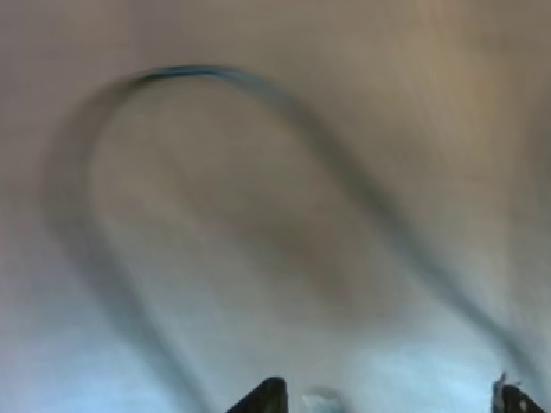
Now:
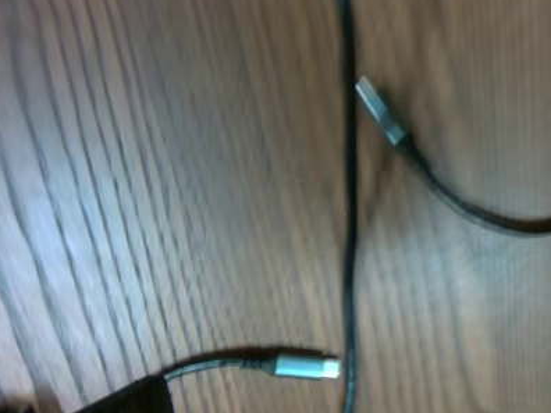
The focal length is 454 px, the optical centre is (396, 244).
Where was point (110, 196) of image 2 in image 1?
out of view
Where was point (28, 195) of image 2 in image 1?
out of view
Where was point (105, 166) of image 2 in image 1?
out of view
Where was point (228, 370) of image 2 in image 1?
out of view
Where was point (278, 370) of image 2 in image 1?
out of view
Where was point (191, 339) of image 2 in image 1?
out of view
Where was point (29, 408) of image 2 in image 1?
out of view
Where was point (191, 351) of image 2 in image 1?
out of view
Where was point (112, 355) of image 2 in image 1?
out of view
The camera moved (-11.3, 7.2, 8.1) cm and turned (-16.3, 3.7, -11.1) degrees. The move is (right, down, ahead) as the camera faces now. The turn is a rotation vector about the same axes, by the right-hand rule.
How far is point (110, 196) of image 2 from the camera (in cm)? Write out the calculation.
Match in image 1: out of view, so can't triangulate
Depth by eye ≈ 17.7 cm
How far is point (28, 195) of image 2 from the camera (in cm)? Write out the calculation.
Match in image 1: out of view, so can't triangulate
Depth by eye ≈ 17.3 cm
